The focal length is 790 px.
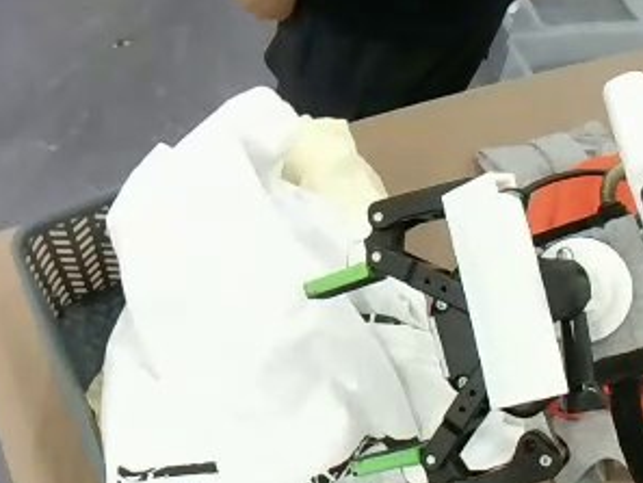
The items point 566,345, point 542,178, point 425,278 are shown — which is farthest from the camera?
point 542,178

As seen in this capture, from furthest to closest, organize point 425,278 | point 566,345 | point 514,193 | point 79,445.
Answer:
point 79,445
point 425,278
point 566,345
point 514,193

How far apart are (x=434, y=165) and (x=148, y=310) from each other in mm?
365

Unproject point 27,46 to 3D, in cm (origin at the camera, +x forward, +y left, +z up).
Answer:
(189.2, 75.2, 51.9)

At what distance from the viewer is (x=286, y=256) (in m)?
0.460

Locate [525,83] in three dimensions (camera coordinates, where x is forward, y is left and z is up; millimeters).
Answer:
(829, -222, 175)

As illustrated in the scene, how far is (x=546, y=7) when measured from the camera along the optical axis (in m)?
2.216

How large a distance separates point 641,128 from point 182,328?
0.306 m

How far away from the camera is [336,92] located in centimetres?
109.6

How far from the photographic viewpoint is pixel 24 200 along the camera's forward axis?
1.664 m

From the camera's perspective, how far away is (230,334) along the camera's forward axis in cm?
46.3

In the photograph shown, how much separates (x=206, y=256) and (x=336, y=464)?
0.147m

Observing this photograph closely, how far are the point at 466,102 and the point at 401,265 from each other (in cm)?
47.6

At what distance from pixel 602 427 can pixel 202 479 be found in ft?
1.123

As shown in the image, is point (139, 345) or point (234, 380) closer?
point (234, 380)

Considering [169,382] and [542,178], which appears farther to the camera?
[542,178]

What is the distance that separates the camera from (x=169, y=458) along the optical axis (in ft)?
1.490

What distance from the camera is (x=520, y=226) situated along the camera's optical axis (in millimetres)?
246

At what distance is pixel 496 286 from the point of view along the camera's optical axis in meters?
0.245

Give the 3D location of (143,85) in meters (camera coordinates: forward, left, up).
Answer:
(1.862, 0.430, 0.387)

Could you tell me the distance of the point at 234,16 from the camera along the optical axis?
2.012 metres

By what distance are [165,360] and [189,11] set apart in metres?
1.694

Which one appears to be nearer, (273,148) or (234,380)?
(234,380)
